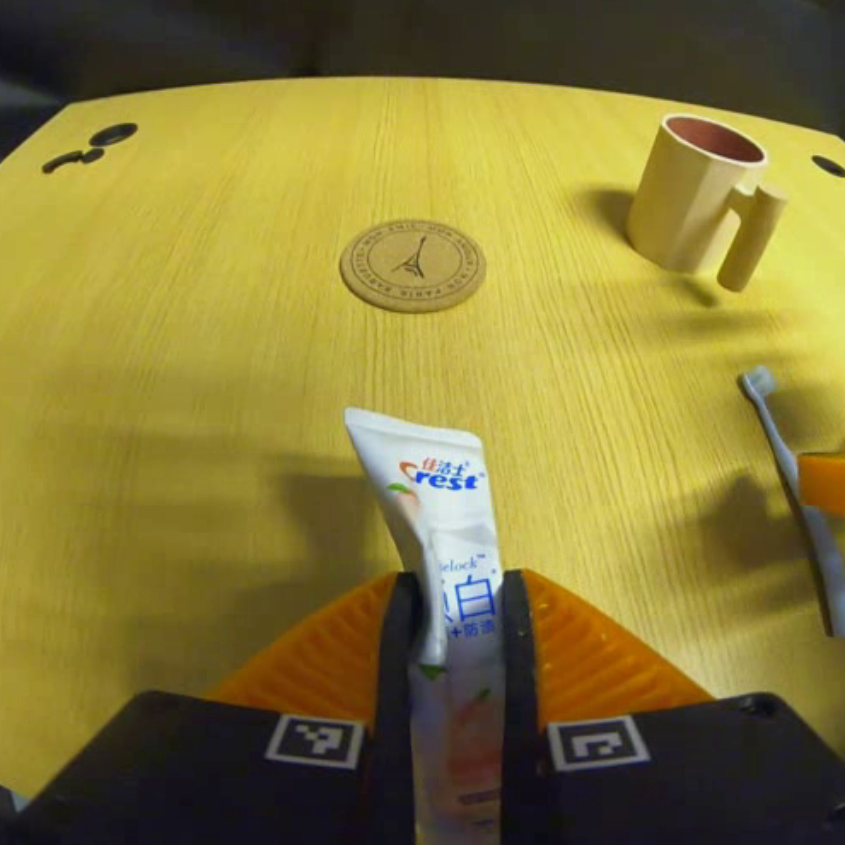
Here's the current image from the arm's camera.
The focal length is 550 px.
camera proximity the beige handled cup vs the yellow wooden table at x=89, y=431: The yellow wooden table.
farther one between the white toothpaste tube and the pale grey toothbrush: The pale grey toothbrush.
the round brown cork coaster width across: 9.0 centimeters.
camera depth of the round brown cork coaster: 33.1 centimeters.
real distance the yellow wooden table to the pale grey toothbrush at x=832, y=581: 37.3 centimeters.
